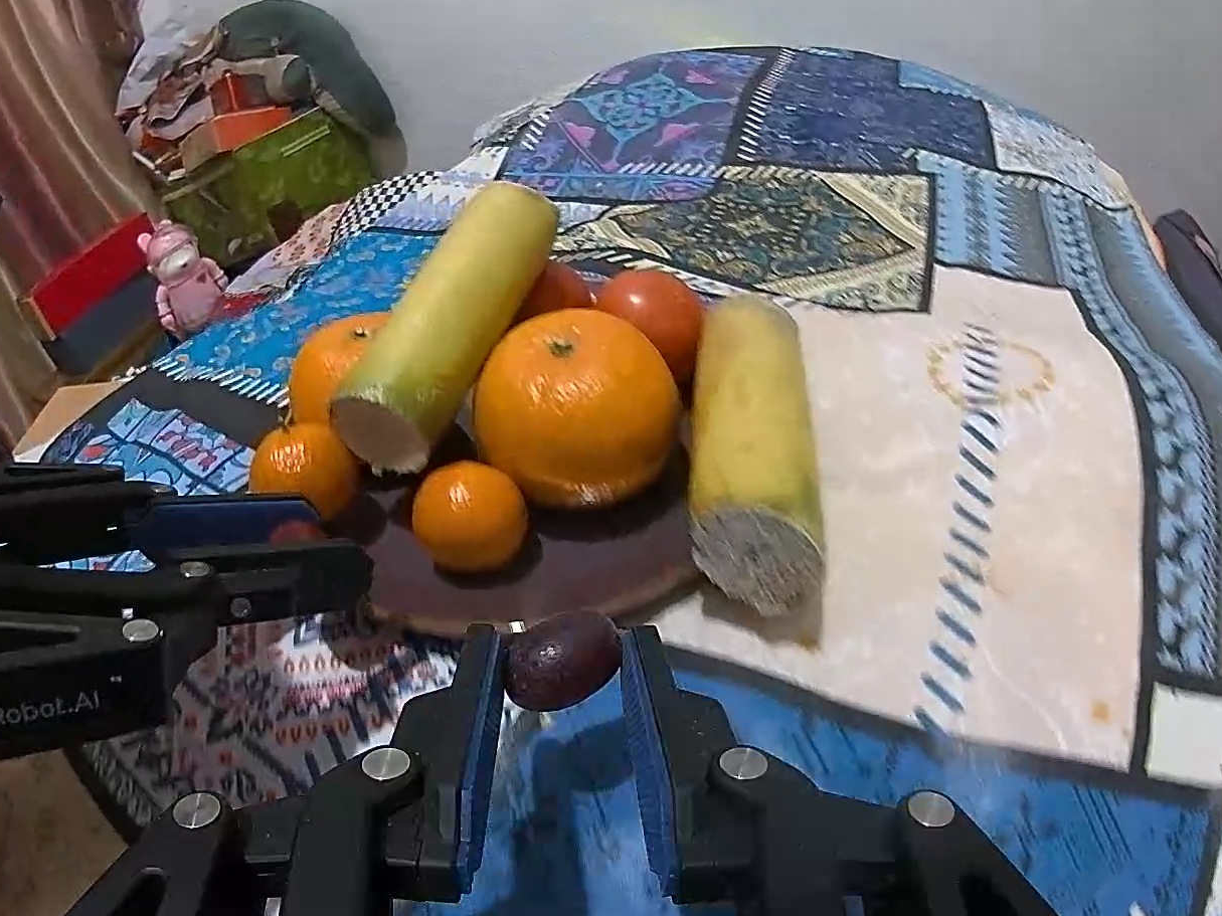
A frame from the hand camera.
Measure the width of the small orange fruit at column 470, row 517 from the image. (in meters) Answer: 0.035
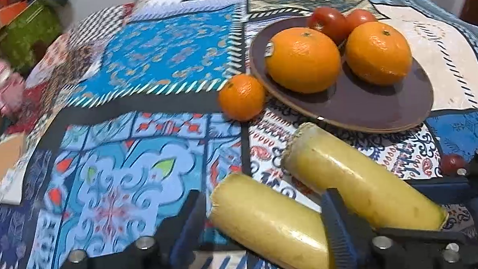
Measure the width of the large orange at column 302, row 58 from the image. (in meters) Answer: 0.063
